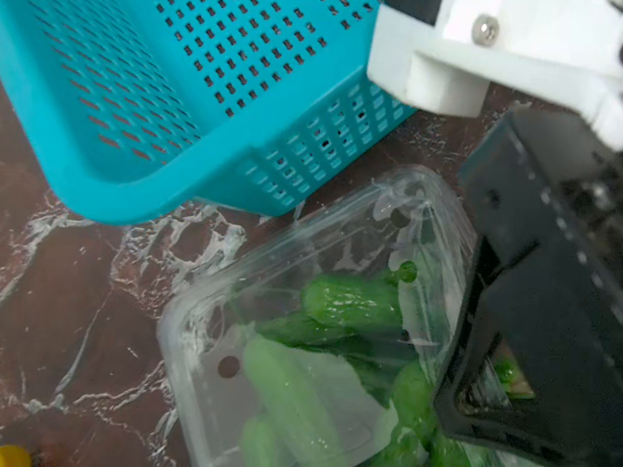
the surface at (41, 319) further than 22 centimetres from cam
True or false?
True.
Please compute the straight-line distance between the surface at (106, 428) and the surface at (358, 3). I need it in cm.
27.2
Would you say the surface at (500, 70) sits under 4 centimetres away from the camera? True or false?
False.
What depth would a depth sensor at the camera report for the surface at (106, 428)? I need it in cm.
26.3
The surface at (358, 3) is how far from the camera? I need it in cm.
28.1
